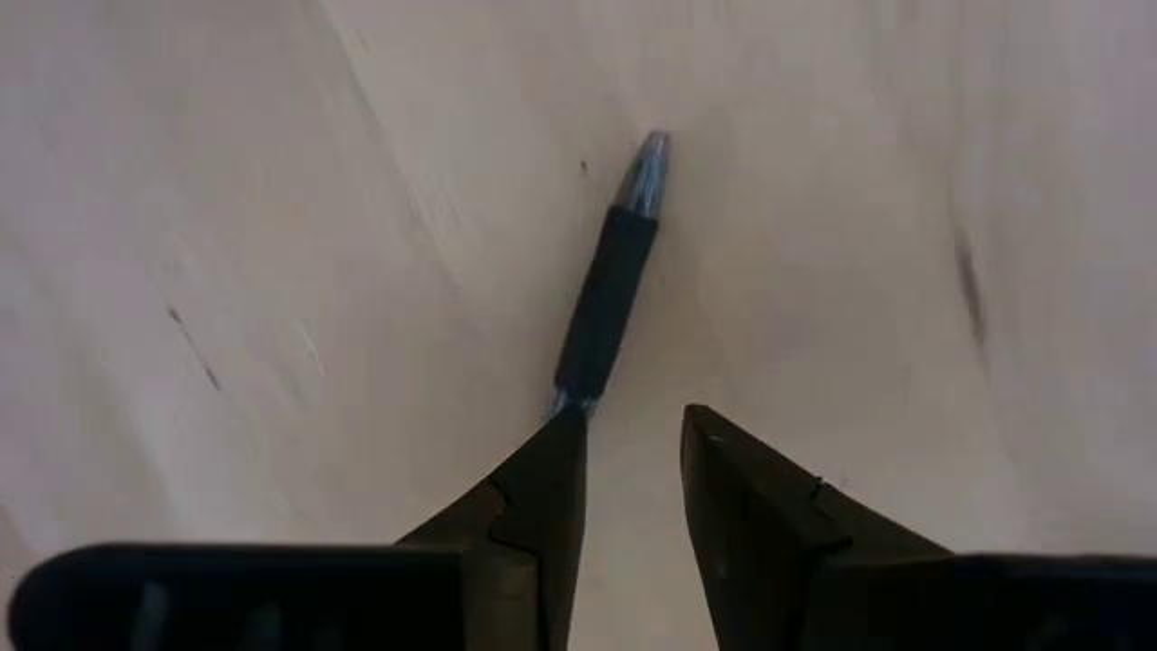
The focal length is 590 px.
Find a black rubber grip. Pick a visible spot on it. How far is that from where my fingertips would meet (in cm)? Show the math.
Where the fingertips would meet: pixel (638, 433), depth ~ 11.0 cm
Black rubber grip: pixel (601, 317), depth ~ 12.4 cm
Forward = object depth - fingertip depth = 12.4 - 11.0 = 1.4 cm
Right of the fingertips ~ -0.6 cm
Down from the fingertips ~ -2.2 cm
Straight-line distance = sqrt(forward**2 + right**2 + down**2) = sqrt(1.4**2 + (-0.6)**2 + (-2.2)**2) = 2.7 cm
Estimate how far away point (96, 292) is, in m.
0.14
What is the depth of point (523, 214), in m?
0.13
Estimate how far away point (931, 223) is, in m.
0.12
